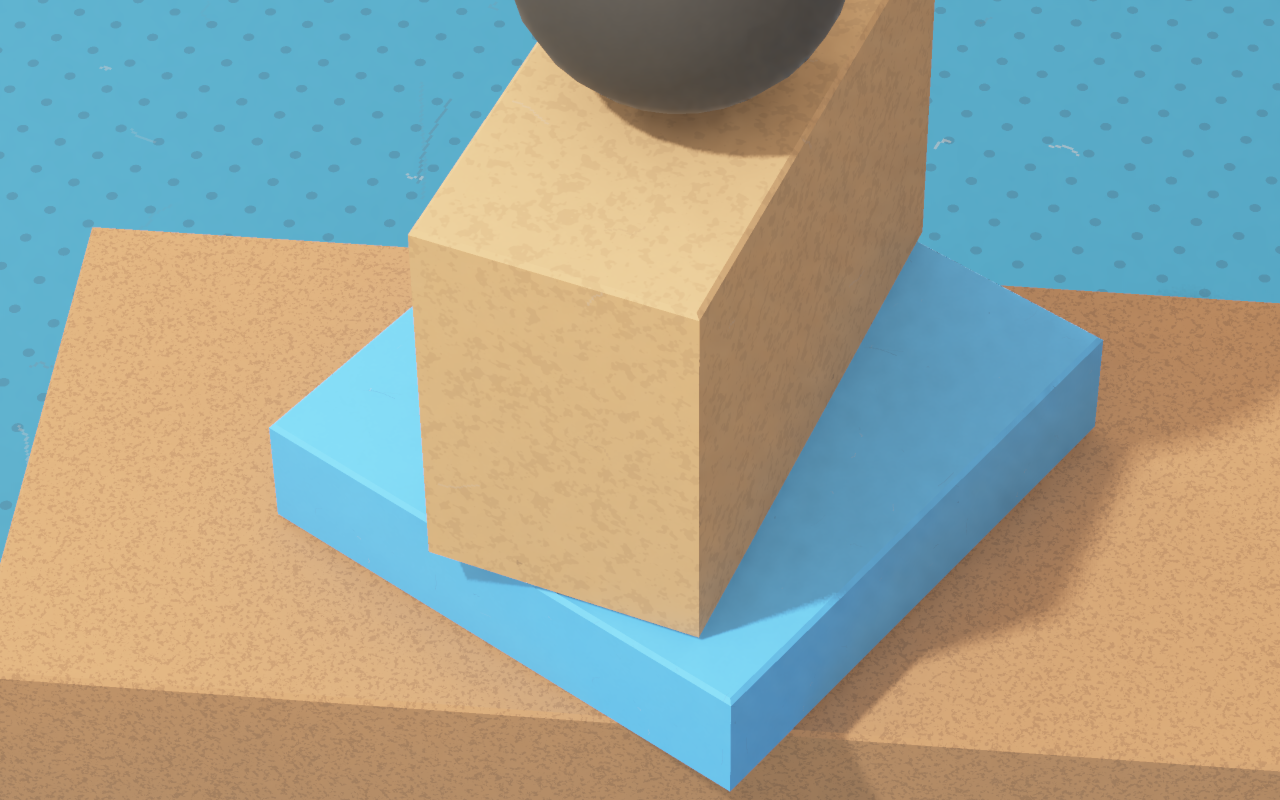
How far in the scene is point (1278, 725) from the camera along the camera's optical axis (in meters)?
0.732

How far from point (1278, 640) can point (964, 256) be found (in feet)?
0.605

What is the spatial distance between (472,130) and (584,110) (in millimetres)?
247

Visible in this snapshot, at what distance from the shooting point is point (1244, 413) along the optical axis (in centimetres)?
78.3

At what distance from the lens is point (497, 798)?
753mm

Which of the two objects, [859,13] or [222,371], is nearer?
[859,13]

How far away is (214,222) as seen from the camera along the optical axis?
0.919 m

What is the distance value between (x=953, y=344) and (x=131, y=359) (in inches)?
6.04

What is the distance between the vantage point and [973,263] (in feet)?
2.979

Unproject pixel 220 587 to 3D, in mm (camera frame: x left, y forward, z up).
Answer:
(74, 756, -33)

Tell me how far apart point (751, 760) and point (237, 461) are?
0.117 meters

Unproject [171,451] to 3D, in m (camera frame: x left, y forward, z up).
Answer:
(0.085, 0.779, -0.009)

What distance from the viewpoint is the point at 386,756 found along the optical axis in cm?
74.7

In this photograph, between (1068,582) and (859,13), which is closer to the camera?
(859,13)

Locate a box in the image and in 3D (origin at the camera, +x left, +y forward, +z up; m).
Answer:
(657,312), at (-0.003, 0.663, 0.014)

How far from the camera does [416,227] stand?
0.674 metres

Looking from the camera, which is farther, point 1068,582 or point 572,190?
point 1068,582

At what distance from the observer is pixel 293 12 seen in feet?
3.170
